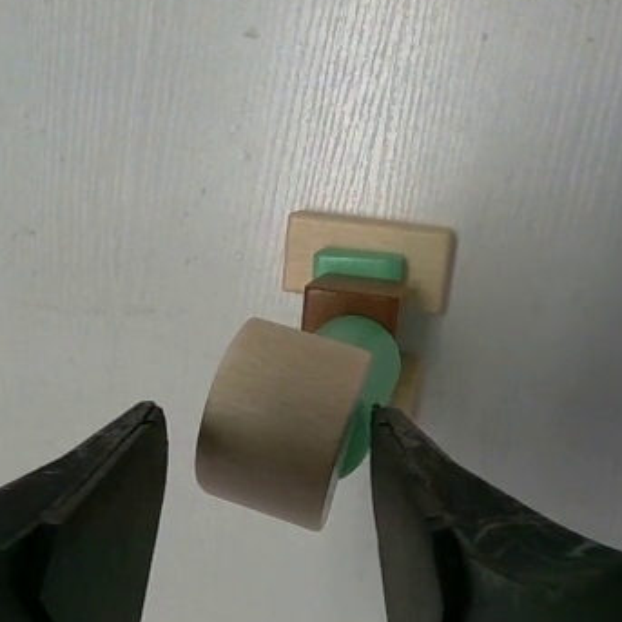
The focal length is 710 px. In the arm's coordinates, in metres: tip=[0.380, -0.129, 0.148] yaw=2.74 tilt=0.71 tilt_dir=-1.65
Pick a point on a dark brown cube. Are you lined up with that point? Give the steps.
Dark brown cube: at (330, 294)
Going straight down, the gripper lands at: (265, 422)
Offset right in the image ≈ -0.004 m
Offset up in the image ≈ 0.015 m
Image right, in the arm's axes = (cos(yaw), sin(yaw)) = (cos(2.74), sin(2.74)) = (-0.920, 0.391)
Image up, in the arm's axes = (-sin(yaw), cos(yaw)) = (-0.391, -0.920)
Move = offset right × image right + offset up × image up = -0.004 × (-0.920, 0.391) + 0.015 × (-0.391, -0.920) = (-0.002, -0.015) m
Goal = tip + move = (0.380, -0.129) + (-0.002, -0.015) = (0.378, -0.144) m
Length of the move = √((-0.002)² + (-0.015)²) = 0.015 m
Lined up (within 0.02 m)? 0.015 < 0.02, so yes
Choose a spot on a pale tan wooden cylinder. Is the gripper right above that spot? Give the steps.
Pale tan wooden cylinder: at (287, 388)
Going straight down, the gripper lands at: (265, 422)
Offset right in the image ≈ 0.006 m
Offset up in the image ≈ 0.009 m
Image right, in the arm's axes = (cos(yaw), sin(yaw)) = (cos(2.74), sin(2.74)) = (-0.920, 0.391)
Image up, in the arm's axes = (-sin(yaw), cos(yaw)) = (-0.391, -0.920)
Move = offset right × image right + offset up × image up = 0.006 × (-0.920, 0.391) + 0.009 × (-0.391, -0.920) = (-0.009, -0.006) m
Goal = tip + move = (0.380, -0.129) + (-0.009, -0.006) = (0.371, -0.135) m
Length of the move = √((-0.009)² + (-0.006)²) = 0.011 m
Lined up (within 0.02 m)? 0.011 < 0.02, so yes
